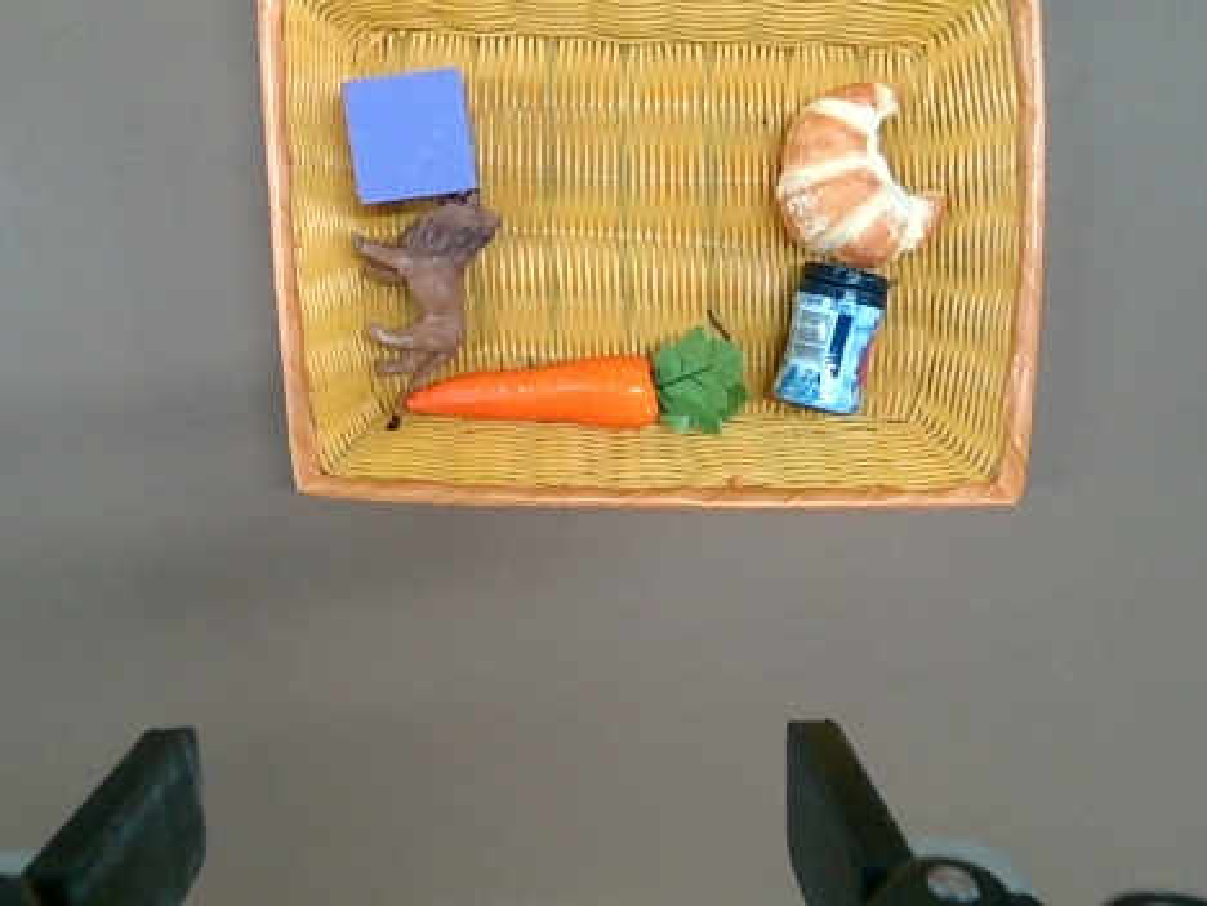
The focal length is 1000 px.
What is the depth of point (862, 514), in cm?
59.5
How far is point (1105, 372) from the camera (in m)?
0.584
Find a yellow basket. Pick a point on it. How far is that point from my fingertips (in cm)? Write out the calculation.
Where the fingertips would meet: pixel (497, 739), depth ≈ 16.4 cm
Yellow basket: pixel (640, 73), depth ≈ 55.6 cm
Ahead = object depth − fingertip depth = 55.6 − 16.4 = 39.2 cm
Right of the fingertips ≈ 5.4 cm
Down from the fingertips ≈ -22.8 cm
Distance = √(ahead² + right² + down²) = √(39.2² + 5.4² + (-22.8)²) = 45.7 cm
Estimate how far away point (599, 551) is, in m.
0.595
